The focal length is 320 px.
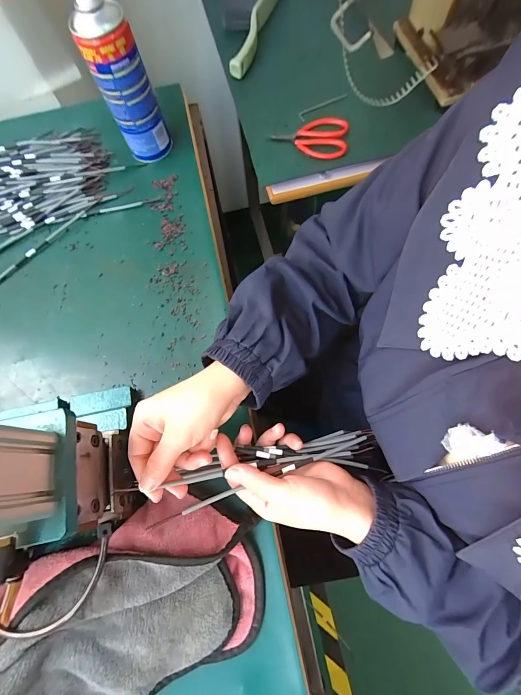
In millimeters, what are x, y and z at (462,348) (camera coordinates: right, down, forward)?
(136, 1, 213)

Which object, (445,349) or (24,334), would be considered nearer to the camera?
(445,349)

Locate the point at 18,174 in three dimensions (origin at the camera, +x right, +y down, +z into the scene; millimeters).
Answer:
(-357, -254, 487)

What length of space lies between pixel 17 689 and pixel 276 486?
0.269 meters

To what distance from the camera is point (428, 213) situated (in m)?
0.237

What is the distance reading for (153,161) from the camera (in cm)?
50.3

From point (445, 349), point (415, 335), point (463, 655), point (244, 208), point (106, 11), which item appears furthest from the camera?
point (244, 208)

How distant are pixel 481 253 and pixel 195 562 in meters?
0.330

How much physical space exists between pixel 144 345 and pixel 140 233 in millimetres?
173

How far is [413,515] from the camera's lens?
286 millimetres

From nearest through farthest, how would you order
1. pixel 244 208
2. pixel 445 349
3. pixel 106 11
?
1. pixel 445 349
2. pixel 106 11
3. pixel 244 208

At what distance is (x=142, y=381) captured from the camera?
0.387m

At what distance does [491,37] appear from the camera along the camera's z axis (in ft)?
1.366

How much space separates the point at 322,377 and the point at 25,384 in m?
0.424

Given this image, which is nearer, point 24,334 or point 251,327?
point 251,327

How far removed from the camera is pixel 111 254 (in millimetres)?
451

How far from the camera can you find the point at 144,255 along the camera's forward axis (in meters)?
0.450

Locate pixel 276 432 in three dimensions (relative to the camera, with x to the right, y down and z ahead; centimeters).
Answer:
(1.6, 8.5, 31.5)

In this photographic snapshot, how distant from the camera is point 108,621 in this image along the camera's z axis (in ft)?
0.897

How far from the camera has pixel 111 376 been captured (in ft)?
1.284

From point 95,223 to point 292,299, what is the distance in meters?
0.341

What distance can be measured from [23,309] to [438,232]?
1.603 feet
